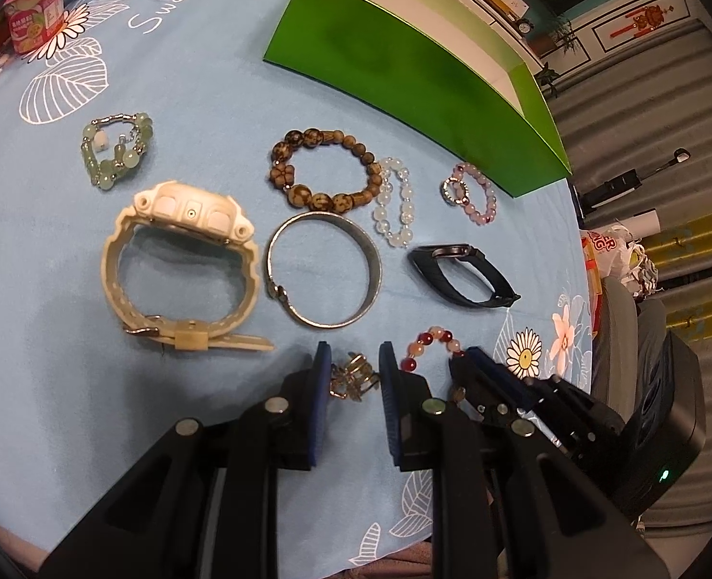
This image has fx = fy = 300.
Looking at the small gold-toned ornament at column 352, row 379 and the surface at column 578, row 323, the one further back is the surface at column 578, row 323.
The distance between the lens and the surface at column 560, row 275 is 31.8 centimeters.
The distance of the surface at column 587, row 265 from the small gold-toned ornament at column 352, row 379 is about 95.3 centimeters.
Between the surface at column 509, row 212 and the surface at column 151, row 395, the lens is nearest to the surface at column 151, row 395.
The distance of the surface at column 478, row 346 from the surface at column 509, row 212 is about 14.7 centimeters.
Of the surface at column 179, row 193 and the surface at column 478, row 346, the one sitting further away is the surface at column 478, row 346.
